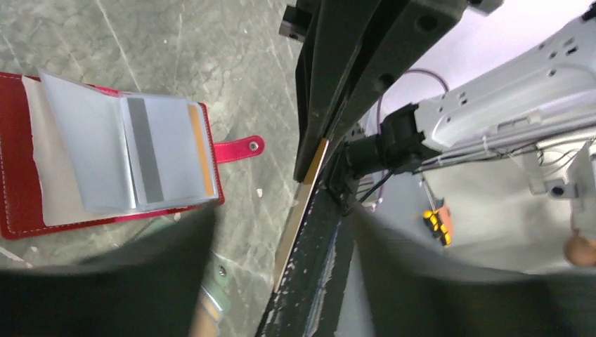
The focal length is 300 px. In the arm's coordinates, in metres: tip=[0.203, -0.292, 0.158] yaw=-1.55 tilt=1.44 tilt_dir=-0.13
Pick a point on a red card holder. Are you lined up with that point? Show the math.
Red card holder: at (21, 212)
Spot straight below the gripper: (146, 248)
Gap right in the image: about -0.080 m
Gap up in the image: about 0.005 m
Image right, in the arm's axes = (cos(yaw), sin(yaw)) = (cos(-1.55), sin(-1.55)) = (0.021, -1.000)
Image up, in the arm's axes = (-sin(yaw), cos(yaw)) = (1.000, 0.021)
Move = gap right * image right + gap up * image up = -0.080 * (0.021, -1.000) + 0.005 * (1.000, 0.021) = (0.003, 0.080) m
Goal = tip + move = (0.203, -0.292) + (0.003, 0.080) = (0.206, -0.212) m
Distance to move = sqrt(0.003^2 + 0.080^2) = 0.080 m
Lined up (within 0.02 m)? 0.080 >= 0.02, so no
